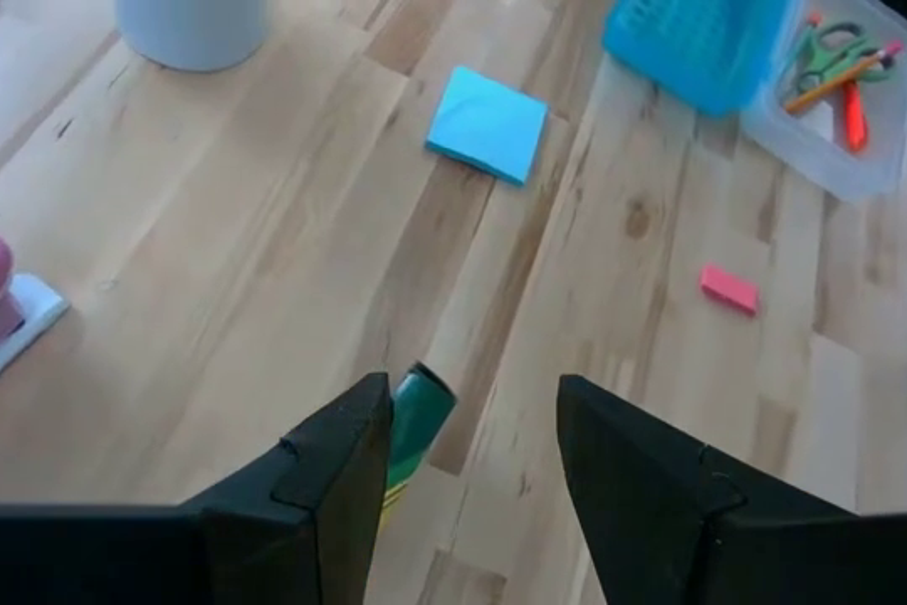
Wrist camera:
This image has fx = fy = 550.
Prompt: Report the horizontal and vertical correction that brings the gripper in line with the yellow-green crayon box located at column 408, row 419.
Response: 0.9 inches left and 2.9 inches down

Prompt: How far must the end effector travel sideways and vertically to aim directly at the light blue notepad located at column 487, row 123?
Response: 1.1 inches right and 1.8 inches up

Prompt: In this picture, how far from the camera is the yellow-green crayon box located at column 408, row 419?
Response: 9.6 inches

